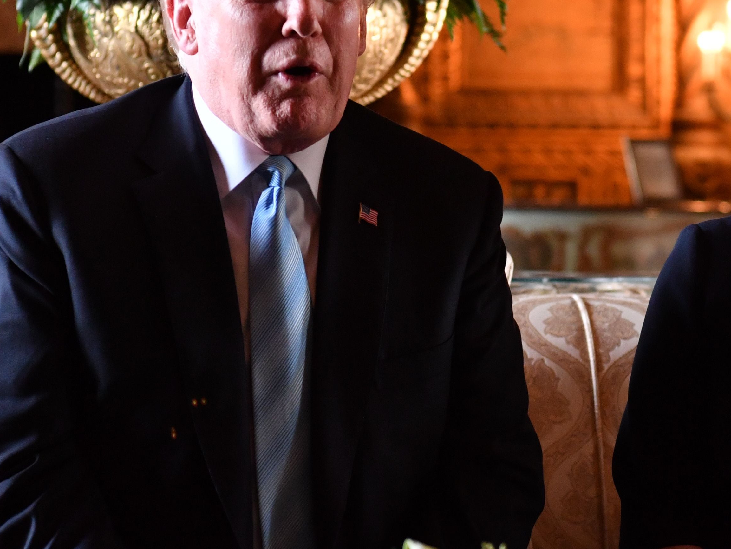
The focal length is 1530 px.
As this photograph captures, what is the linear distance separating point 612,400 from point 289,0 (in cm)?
98

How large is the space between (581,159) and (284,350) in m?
7.15

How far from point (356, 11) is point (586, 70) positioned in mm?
7160

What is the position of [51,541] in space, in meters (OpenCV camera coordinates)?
(-0.35, 0.30, 1.74)

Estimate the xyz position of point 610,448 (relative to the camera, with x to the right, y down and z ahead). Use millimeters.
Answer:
(388, 274, 2402)

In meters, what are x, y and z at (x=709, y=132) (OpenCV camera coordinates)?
(1.99, -0.82, 8.71)

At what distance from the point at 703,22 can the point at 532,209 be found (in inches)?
114

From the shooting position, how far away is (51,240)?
5.97 ft

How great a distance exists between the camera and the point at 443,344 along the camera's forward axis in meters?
1.90

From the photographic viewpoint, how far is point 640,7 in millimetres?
8694

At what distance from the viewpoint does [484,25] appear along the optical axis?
89.7 inches

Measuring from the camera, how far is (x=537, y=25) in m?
8.79

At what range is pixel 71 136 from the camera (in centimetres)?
187

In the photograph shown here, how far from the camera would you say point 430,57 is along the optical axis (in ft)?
29.1

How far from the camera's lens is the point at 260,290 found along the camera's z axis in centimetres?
184

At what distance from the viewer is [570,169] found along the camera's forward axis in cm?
880

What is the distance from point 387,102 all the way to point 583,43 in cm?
120
